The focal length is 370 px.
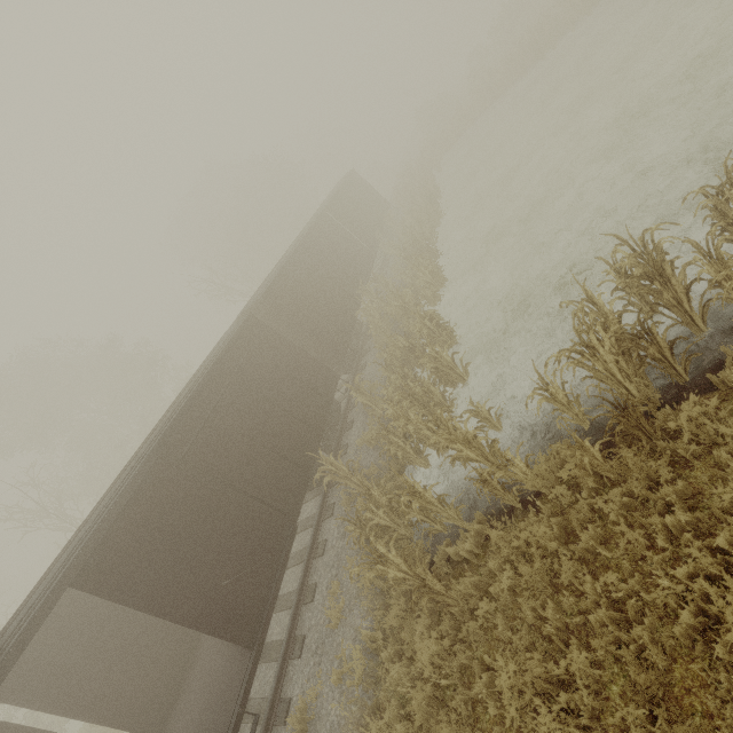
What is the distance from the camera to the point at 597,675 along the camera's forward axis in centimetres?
417

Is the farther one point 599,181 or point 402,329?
point 402,329

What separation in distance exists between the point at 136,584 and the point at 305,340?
28.2 feet

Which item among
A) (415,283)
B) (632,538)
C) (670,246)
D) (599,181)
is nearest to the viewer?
(632,538)

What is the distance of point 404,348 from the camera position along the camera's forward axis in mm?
11789

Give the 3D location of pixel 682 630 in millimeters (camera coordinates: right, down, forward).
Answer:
(3321, 2779, 3857)

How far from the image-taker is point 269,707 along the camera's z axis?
23.7ft

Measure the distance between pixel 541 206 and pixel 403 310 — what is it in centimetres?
619

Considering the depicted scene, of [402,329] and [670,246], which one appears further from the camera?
[402,329]

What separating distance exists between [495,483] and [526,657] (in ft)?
7.34

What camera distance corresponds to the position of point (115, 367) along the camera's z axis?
32.4 meters

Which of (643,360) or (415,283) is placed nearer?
(643,360)

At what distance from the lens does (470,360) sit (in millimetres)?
10977

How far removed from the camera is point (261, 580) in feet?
25.1

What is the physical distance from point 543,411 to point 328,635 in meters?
6.42

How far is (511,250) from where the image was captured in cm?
1314

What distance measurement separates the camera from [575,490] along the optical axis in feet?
19.1

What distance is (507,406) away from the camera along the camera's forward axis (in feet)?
27.6

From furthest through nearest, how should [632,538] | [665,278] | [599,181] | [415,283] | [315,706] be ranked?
[415,283]
[599,181]
[315,706]
[665,278]
[632,538]

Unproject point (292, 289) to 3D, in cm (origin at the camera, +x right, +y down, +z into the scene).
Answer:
(-279, -292, 1384)

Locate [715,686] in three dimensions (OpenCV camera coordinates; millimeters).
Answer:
(3440, 3158, 3615)
